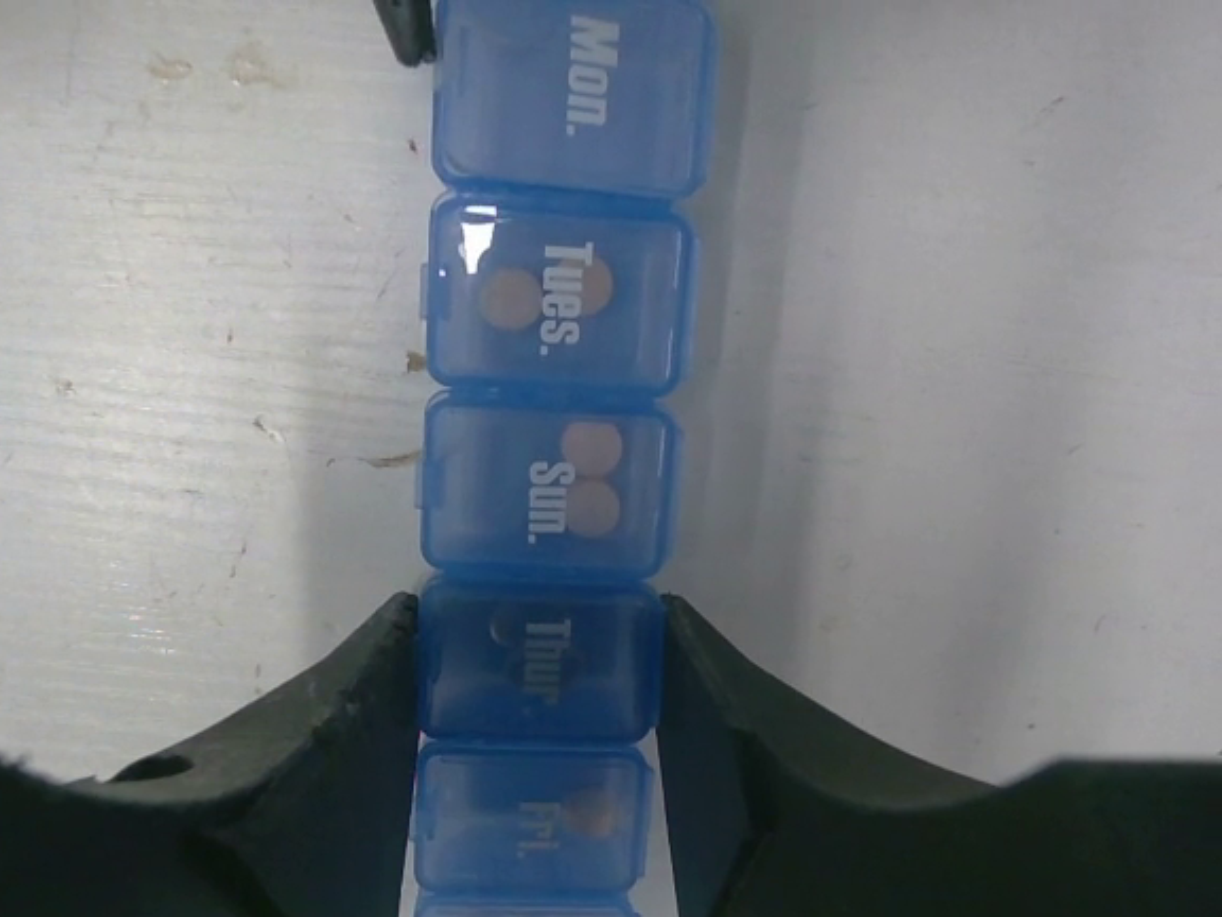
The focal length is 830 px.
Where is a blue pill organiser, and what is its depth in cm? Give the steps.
Position in the image: (561, 94)
Edge pixels: (437, 89), (712, 101)
Size in the image = sqrt((712 - 437)^2 + (101 - 89)^2) = 275 px
Actual size ≈ 3.9 cm
Distance = focal length * actual size / size in the image = 830 * 3.9 / 275 = 11.8 cm
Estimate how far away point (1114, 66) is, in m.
0.138
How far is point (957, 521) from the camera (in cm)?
15.3
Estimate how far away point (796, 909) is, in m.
0.063
